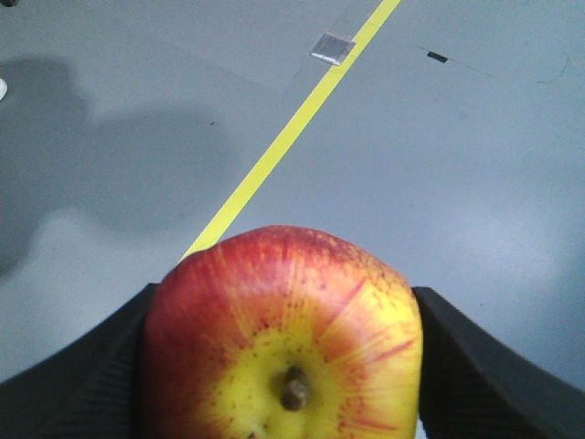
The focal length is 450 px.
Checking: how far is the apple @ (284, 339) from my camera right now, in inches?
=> 3.7 in, roughly.
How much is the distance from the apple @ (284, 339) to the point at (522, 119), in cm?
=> Best guess: 140.9 cm.
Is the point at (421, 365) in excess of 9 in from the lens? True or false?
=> false
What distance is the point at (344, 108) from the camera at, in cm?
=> It's about 140.1 cm away.
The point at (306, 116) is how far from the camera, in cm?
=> Estimated at 140.2 cm.
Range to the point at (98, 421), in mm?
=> Roughly 77 mm.
